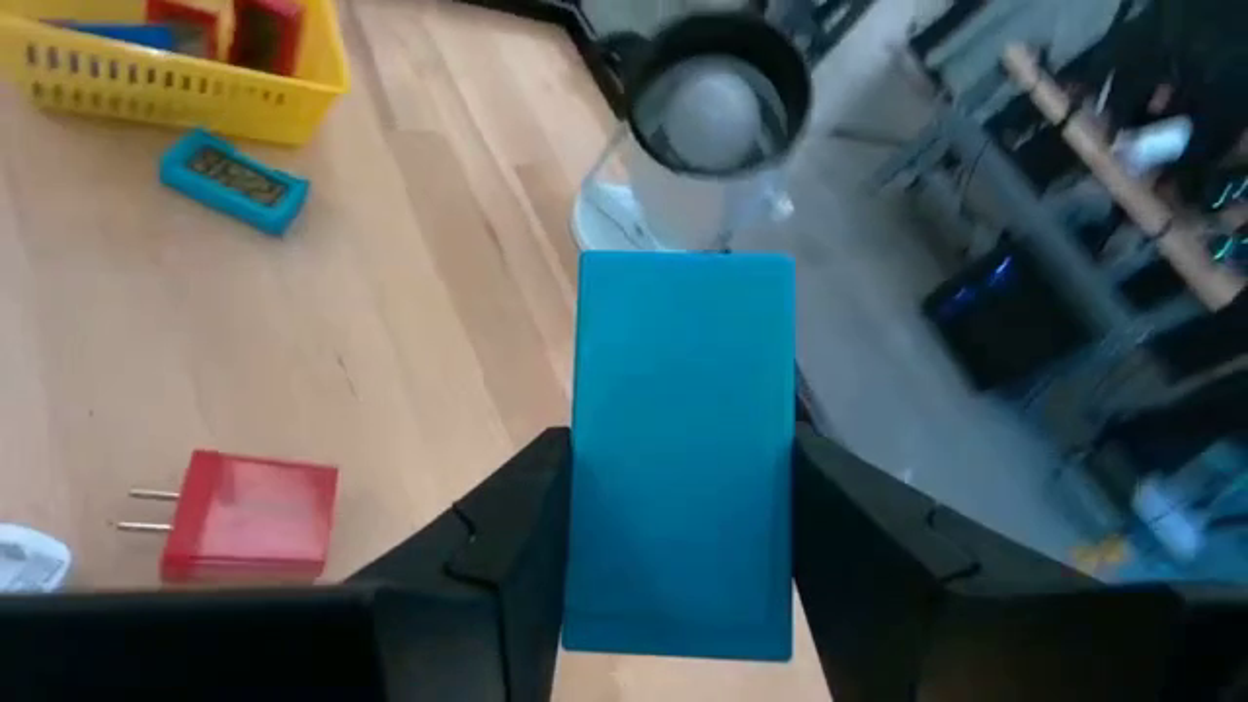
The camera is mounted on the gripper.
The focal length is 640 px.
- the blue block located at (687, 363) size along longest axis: 6 cm
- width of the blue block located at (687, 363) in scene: 3 cm
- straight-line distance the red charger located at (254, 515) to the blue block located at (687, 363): 22 cm
